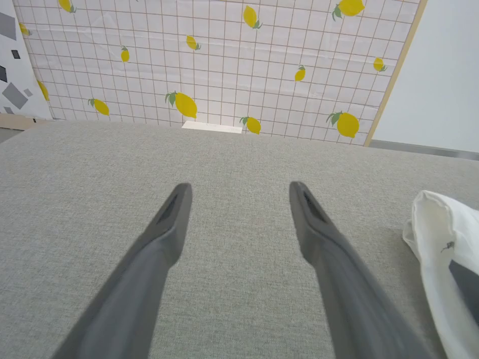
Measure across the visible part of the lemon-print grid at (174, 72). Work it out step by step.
True span ≈ 118.7 cm
Endpoints: (36, 72), (392, 72)
Apparent span = 392 - 36 = 356 px
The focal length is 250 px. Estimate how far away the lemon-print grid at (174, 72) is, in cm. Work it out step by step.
Distance from the camera = focal length · true span / apparent span = 250 · 118.7 / 356 = 83.4 cm
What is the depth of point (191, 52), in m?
0.775
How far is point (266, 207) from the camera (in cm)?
26.0
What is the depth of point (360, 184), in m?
0.303
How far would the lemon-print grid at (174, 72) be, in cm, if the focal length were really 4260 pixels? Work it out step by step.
Distance from the camera = focal length · true span / apparent span = 4260 · 118.7 / 356 = 1420.4 cm
